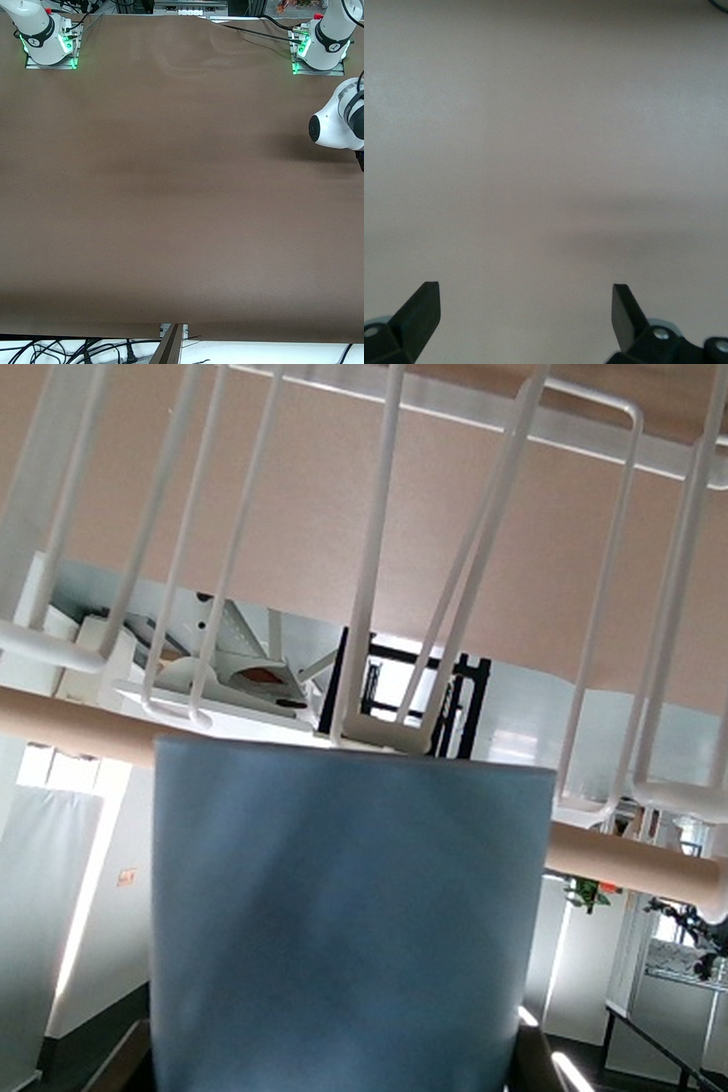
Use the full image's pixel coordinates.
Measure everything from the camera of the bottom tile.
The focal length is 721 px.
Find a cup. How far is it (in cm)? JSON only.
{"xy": [343, 956], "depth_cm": 10.6}
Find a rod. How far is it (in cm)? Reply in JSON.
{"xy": [27, 715], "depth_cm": 19.7}
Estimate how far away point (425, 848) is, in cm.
10.5
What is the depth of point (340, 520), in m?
0.425
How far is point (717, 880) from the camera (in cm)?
19.5
